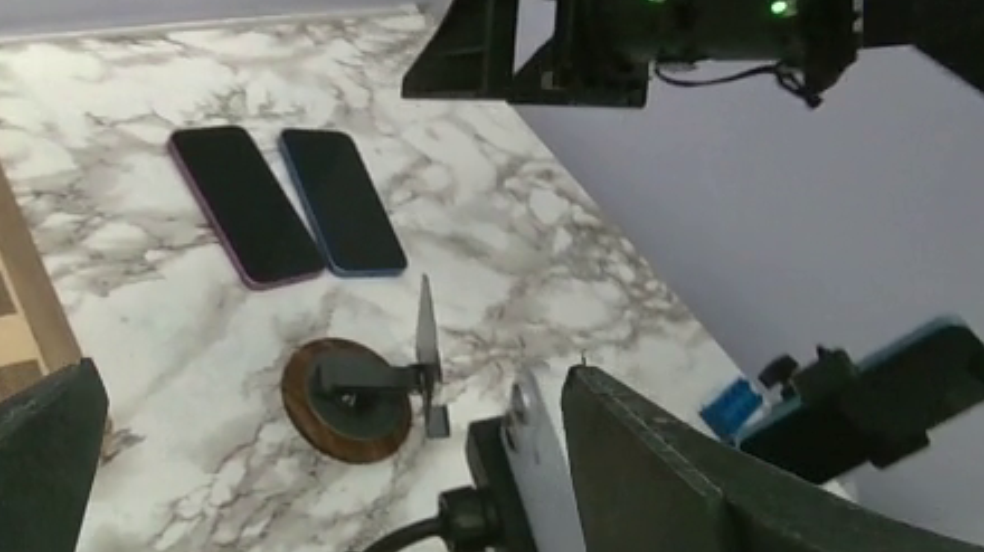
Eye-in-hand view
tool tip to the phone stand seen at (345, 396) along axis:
228 mm.
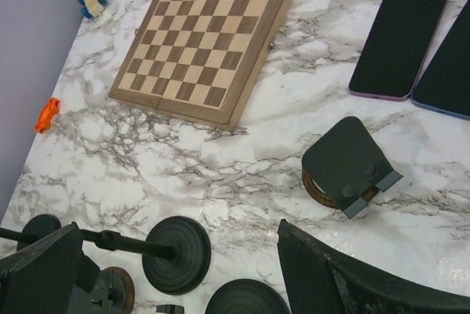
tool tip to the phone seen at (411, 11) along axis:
341 mm.
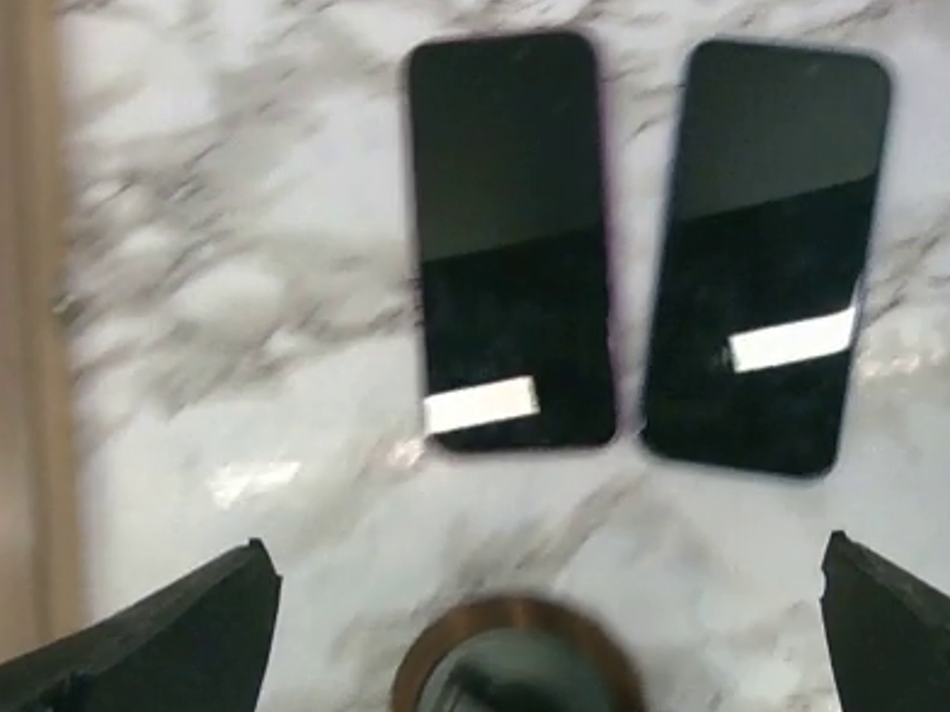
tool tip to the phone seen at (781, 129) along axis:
208 mm.
